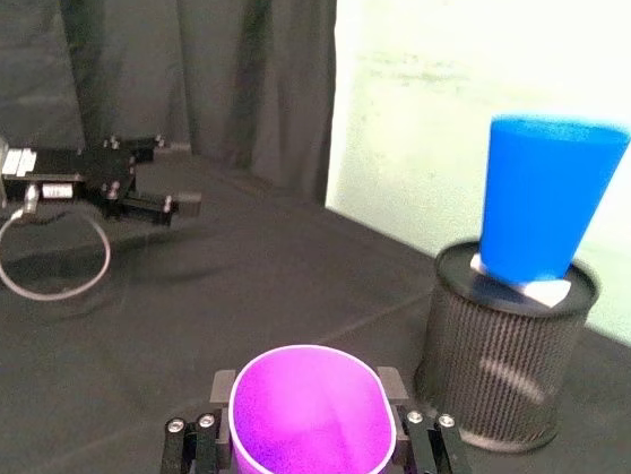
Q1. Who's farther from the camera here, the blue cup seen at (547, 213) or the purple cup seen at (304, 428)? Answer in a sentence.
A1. Depth comparison of the blue cup seen at (547, 213) and the purple cup seen at (304, 428): the farther is the blue cup.

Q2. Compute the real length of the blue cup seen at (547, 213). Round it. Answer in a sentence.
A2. The maximum extent of the blue cup seen at (547, 213) is roughly 0.09 m.

